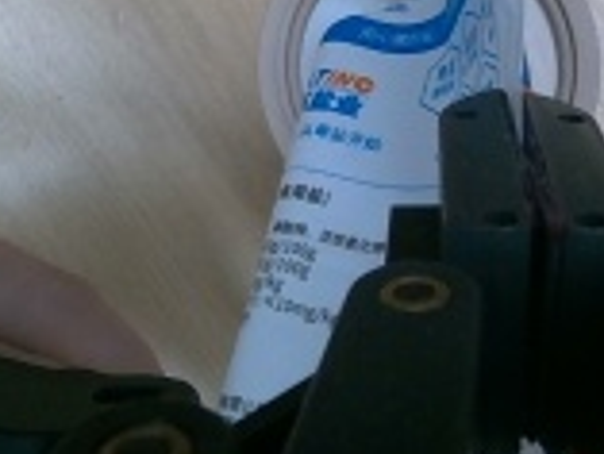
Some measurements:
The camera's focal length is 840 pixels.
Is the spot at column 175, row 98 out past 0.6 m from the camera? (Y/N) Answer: N.
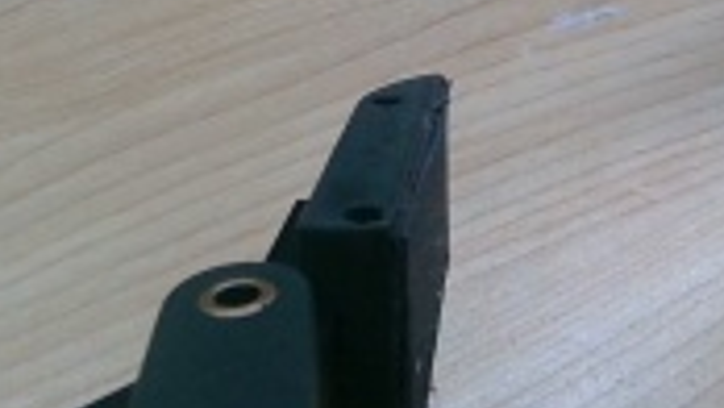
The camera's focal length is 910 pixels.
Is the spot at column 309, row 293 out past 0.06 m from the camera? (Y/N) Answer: Y.
